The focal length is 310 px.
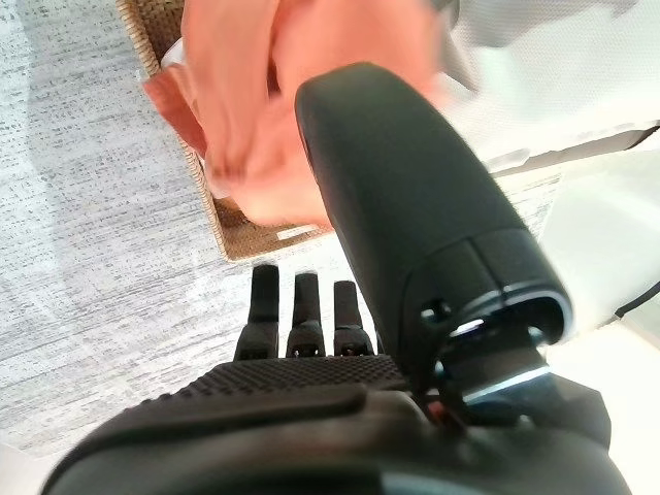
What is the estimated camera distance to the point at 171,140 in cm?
63.6

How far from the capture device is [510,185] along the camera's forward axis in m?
1.107

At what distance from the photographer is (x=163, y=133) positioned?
62.4 centimetres

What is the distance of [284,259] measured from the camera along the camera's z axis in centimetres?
94.6

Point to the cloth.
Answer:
(258, 114)
